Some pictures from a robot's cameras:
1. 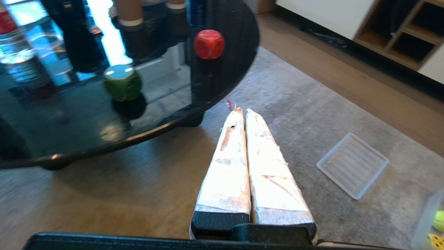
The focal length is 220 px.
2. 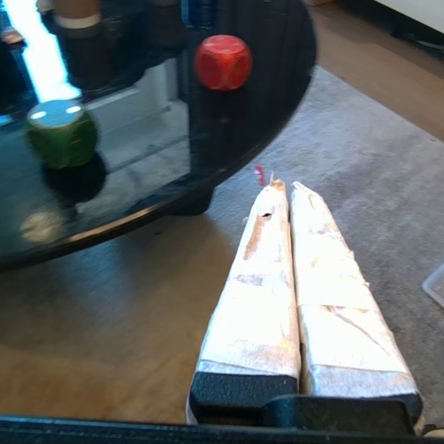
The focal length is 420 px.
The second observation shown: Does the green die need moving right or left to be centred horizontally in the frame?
Right
